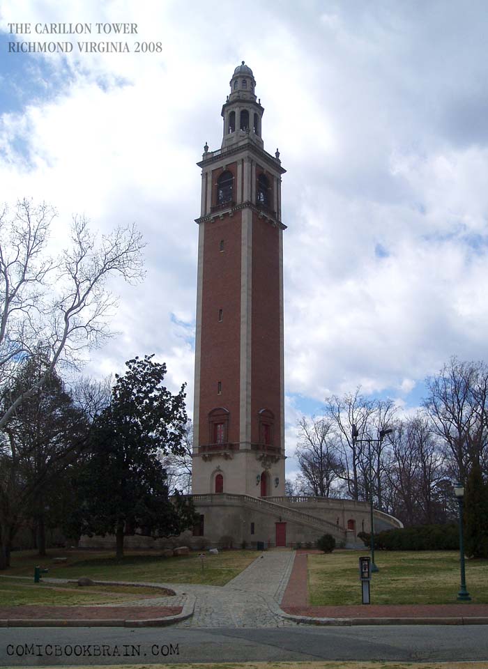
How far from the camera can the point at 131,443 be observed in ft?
140

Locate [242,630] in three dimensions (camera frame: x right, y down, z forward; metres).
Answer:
(-0.02, 6.56, 14.45)

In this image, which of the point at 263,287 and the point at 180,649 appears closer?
the point at 180,649

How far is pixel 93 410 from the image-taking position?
5156 cm

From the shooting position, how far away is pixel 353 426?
230ft

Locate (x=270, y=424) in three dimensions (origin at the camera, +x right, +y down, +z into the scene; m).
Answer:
(2.37, 7.90, 57.50)

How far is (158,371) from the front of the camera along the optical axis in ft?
149

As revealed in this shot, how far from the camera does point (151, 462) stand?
143ft

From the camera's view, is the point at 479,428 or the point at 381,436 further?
the point at 479,428

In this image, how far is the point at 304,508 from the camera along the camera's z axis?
48906 millimetres

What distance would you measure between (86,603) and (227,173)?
50885mm

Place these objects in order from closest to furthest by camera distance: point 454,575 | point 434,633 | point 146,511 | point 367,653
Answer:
1. point 367,653
2. point 434,633
3. point 454,575
4. point 146,511

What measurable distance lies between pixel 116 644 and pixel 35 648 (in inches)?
57.5

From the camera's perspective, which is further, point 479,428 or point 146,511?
point 479,428

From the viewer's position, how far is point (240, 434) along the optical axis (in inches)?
2143

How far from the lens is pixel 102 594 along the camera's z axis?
22516 millimetres

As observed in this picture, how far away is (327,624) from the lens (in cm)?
1530

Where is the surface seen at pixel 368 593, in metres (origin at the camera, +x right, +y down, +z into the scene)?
(3.41, 7.09, 17.84)

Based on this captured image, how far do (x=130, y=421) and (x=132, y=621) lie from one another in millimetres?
29035

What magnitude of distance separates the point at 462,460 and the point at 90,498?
31652mm

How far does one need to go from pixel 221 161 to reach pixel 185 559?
3954 centimetres

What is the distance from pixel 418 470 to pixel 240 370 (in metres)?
25.3

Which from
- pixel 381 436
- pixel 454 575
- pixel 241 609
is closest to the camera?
pixel 241 609
